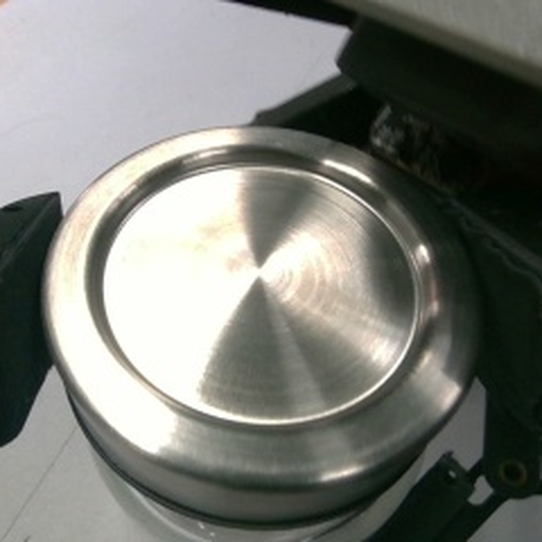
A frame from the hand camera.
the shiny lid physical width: 7.1cm
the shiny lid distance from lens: 8.1cm
